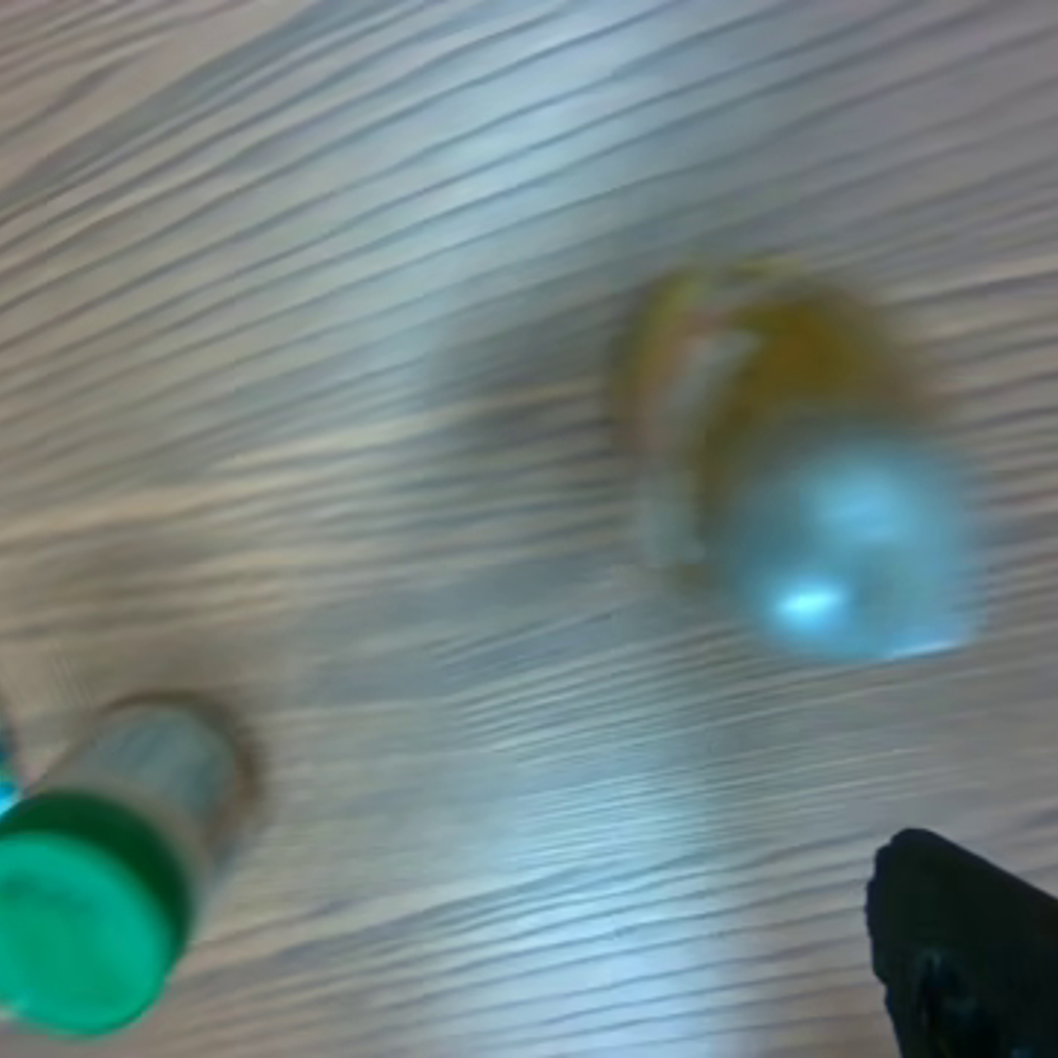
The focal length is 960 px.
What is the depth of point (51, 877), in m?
0.253
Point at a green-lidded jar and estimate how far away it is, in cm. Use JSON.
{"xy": [86, 877], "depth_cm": 25.0}
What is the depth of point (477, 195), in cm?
26.6
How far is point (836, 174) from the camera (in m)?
0.249
